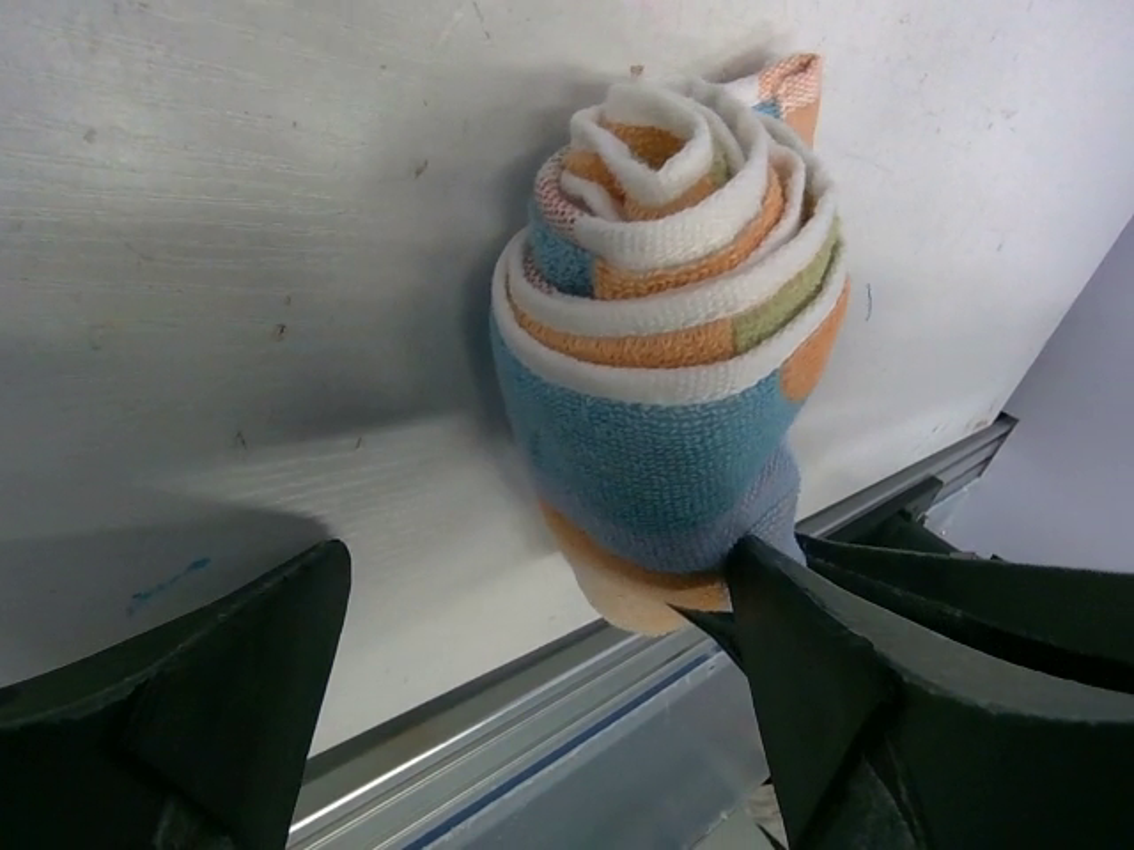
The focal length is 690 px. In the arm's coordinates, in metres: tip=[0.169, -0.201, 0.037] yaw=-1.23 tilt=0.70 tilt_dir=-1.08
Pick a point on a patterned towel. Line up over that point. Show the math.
Patterned towel: at (670, 282)
Spot straight below the gripper: (462, 466)
Gap right in the image ≈ 0.015 m
Gap up in the image ≈ 0.065 m
Image right, in the arm's axes = (cos(yaw), sin(yaw)) = (cos(-1.23), sin(-1.23)) = (0.334, -0.942)
Image up, in the arm's axes = (-sin(yaw), cos(yaw)) = (0.942, 0.334)
Move = gap right * image right + gap up * image up = 0.015 * (0.334, -0.942) + 0.065 * (0.942, 0.334) = (0.066, 0.008) m
Target = tip + move = (0.169, -0.201) + (0.066, 0.008) = (0.235, -0.193) m
Distance to move = sqrt(0.066^2 + 0.008^2) = 0.066 m
Lined up before the move (within 0.02 m)? 0.066 >= 0.02, so no
